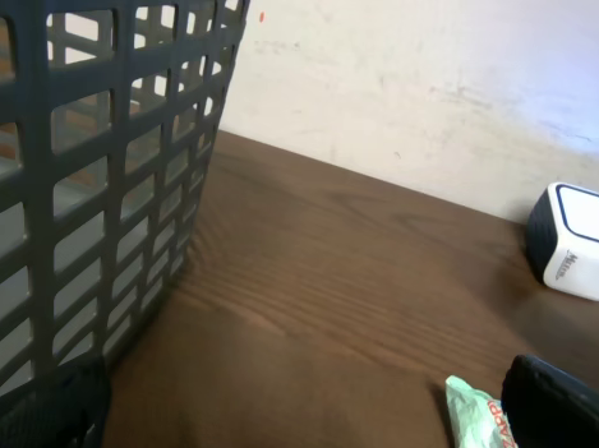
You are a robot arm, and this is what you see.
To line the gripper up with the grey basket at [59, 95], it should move 2.5 inches to the left and 2.2 inches up.
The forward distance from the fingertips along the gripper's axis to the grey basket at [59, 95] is 1.7 inches.
